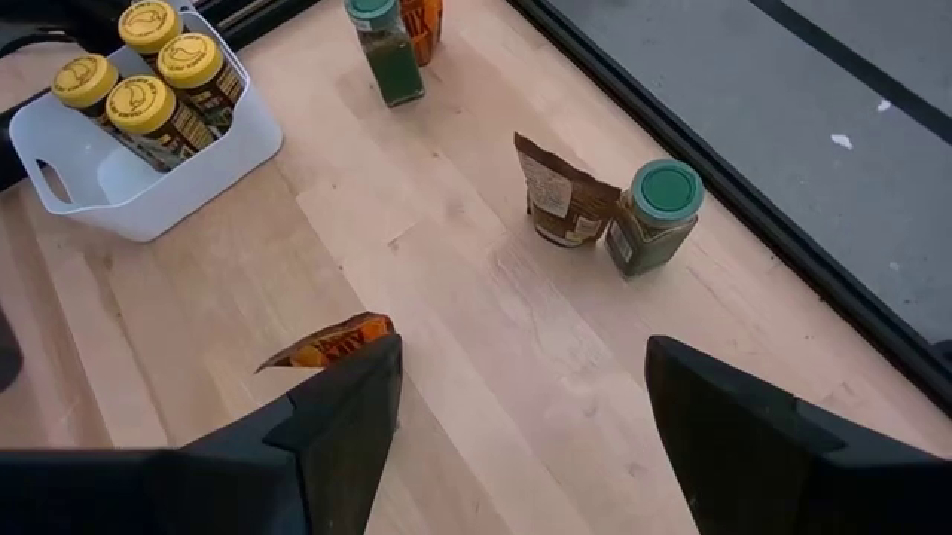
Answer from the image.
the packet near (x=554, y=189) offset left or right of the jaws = Right by 4.4 centimeters.
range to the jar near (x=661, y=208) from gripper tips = 22.9 centimeters.
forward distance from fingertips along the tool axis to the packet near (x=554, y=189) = 25.1 centimeters.
